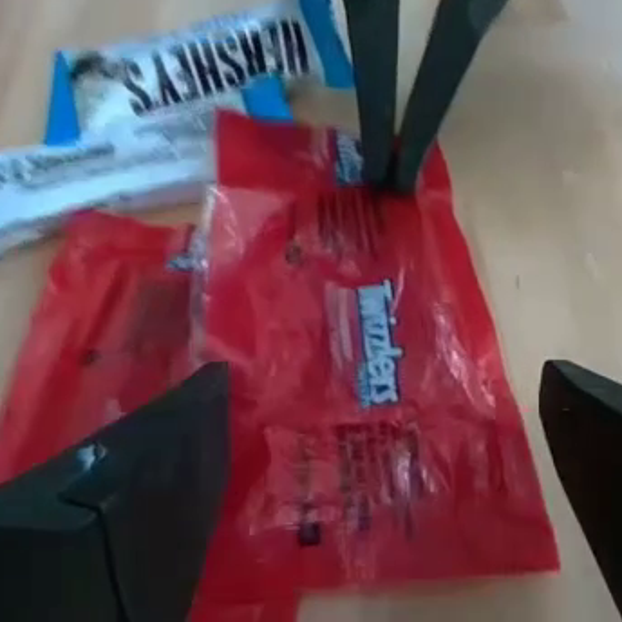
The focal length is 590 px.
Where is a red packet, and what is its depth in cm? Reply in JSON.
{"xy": [384, 496], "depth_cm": 10.5}
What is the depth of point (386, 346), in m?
0.117
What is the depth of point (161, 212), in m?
0.143
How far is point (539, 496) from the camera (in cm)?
10.5
